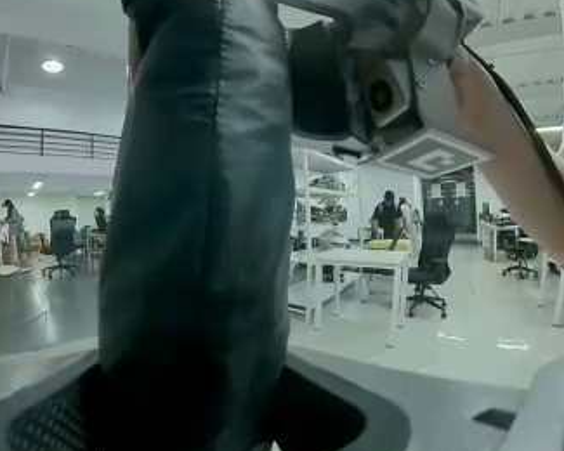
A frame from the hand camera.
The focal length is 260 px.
Operator: Of the surface at (309, 91) and the surface at (406, 261), which lies nearer to the camera?
Robot: the surface at (309, 91)
Operator: Of the surface at (367, 137) and the surface at (398, 96), which lies nearer to the camera?
Robot: the surface at (398, 96)
Operator: Of the surface at (412, 313) and the surface at (42, 7), which lies nearer to the camera?
Robot: the surface at (42, 7)
